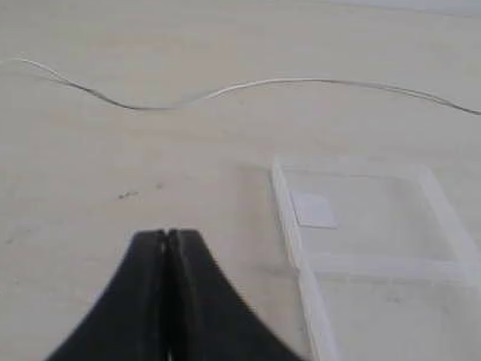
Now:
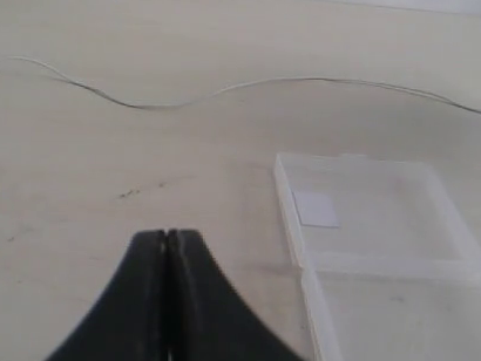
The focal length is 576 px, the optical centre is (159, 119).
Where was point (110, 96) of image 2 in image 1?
[109, 98]
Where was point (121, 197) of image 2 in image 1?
[119, 198]
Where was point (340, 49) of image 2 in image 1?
[338, 51]
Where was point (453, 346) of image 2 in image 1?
[450, 347]
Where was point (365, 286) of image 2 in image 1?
[362, 287]
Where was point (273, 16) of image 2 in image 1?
[272, 18]
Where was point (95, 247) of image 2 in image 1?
[93, 249]
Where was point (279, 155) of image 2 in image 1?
[277, 156]
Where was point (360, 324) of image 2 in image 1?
[358, 325]
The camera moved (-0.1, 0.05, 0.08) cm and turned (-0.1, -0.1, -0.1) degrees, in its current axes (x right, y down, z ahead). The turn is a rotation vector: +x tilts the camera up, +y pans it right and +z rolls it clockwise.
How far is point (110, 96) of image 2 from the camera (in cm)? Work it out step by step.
Same point in image 1: (109, 98)
Lens distortion: small
With the camera's turn undone = (109, 98) rotated by (0.1, 0.1, 0.1) degrees = (110, 97)
Disparity in y = 97 - 96 = 1 px, too small to triangulate
Depth: about 48.7 cm
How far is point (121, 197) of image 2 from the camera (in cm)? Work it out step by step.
Same point in image 1: (119, 198)
Lens distortion: small
With the camera's turn undone = (119, 198) rotated by (0.1, 0.1, 0.1) degrees = (120, 197)
Disparity in x = 120 - 121 = -1 px, too small to triangulate
Depth: about 38.7 cm
